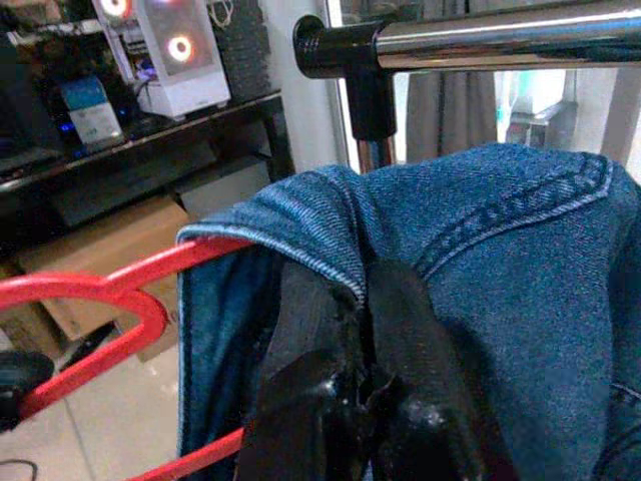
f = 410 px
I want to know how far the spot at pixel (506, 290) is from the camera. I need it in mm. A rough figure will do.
I'd say 104 mm.
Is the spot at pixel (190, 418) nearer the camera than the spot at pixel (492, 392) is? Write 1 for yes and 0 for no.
0
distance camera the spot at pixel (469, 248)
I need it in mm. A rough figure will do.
105 mm, roughly.
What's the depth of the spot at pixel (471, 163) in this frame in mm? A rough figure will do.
It's about 111 mm away.
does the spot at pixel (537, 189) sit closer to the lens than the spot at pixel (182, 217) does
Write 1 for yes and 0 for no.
1
